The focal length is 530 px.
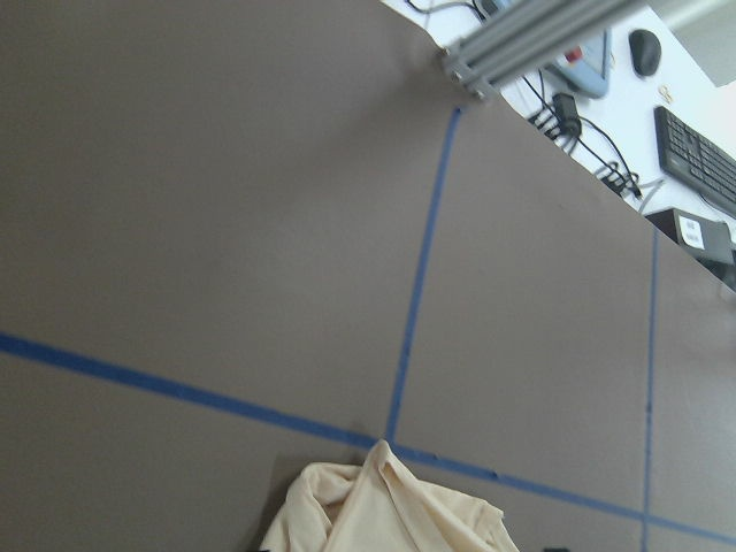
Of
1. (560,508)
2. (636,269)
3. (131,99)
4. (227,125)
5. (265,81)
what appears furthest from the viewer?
(636,269)

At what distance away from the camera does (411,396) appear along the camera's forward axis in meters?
0.435

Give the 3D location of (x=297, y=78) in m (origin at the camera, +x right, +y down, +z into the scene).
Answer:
(-0.057, -0.161, 0.430)

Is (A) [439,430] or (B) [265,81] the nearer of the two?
(B) [265,81]

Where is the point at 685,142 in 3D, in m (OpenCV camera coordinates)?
(0.647, -0.280, 1.087)

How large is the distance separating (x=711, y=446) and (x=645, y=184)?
480mm

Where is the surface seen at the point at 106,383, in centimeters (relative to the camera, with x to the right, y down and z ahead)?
(-15.0, 6.0, 30.6)

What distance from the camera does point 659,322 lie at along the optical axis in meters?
0.719

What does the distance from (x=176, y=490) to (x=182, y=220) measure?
0.168 meters

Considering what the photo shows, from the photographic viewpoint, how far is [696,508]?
0.689m

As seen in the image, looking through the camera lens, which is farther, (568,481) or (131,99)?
(568,481)

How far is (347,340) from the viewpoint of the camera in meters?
0.409

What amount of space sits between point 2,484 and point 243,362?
0.142 meters

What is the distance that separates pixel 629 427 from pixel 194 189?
0.553 metres

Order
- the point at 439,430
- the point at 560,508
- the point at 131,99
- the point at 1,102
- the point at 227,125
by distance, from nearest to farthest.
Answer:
the point at 1,102
the point at 131,99
the point at 227,125
the point at 439,430
the point at 560,508

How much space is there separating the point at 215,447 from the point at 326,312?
0.407 ft

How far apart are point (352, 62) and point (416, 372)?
274 millimetres

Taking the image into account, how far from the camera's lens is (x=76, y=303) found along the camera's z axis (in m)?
0.305

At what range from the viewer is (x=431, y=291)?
0.474 meters

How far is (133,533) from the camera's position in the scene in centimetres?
29.9

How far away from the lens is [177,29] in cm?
37.6

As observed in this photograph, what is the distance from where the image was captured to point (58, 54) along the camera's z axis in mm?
324

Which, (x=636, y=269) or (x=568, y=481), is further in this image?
(x=636, y=269)
